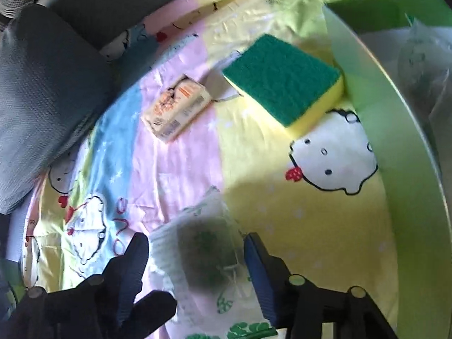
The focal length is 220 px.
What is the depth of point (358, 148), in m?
0.12
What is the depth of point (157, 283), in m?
0.14
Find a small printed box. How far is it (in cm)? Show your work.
Pixel: (187, 97)
Endpoints: (151, 132), (199, 83)
Apparent size = √((199 - 151)² + (132 - 83)²) = 69 px
True size ≈ 7.1 cm
Distance = focal length × true size / apparent size = 220 × 7.1 / 69 = 22.6 cm
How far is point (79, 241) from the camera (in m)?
0.28
